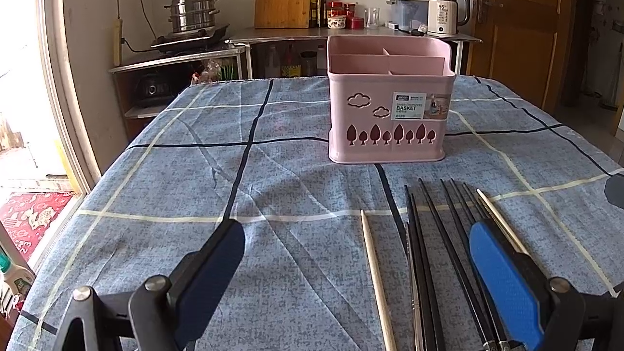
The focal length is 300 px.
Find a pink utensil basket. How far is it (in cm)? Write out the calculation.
Location: (390, 101)
Opposite edges: (330, 99), (451, 98)
Apparent size = sqrt((451 - 330)**2 + (99 - 98)**2) = 121 px
True size ~ 14.1 cm
Depth = focal length * true size / apparent size = 300 * 14.1 / 121 = 35.0 cm
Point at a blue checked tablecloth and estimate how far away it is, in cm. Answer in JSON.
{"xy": [262, 174], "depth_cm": 32.8}
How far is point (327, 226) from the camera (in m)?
0.26
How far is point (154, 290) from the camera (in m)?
0.06
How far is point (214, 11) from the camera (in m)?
1.26
